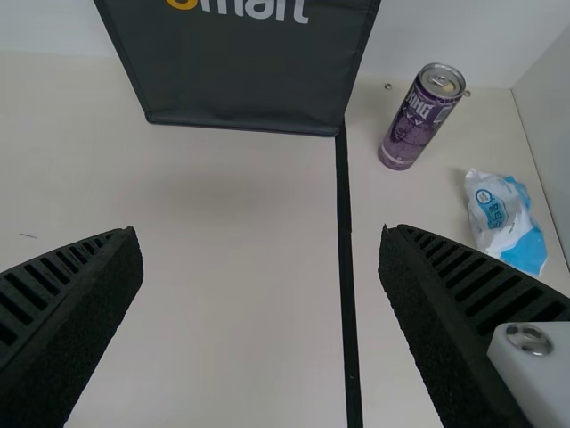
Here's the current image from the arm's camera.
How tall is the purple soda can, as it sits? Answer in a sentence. As it sits, the purple soda can is 15.0 cm tall.
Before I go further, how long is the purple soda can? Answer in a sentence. At full length, the purple soda can measures close to 15.2 cm.
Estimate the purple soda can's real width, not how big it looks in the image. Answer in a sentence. Measured across, the purple soda can comes to 5.4 cm.
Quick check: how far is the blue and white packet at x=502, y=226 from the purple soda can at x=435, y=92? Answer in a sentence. In the real scene, the blue and white packet at x=502, y=226 and the purple soda can at x=435, y=92 are separated by 19.1 cm, point to point.
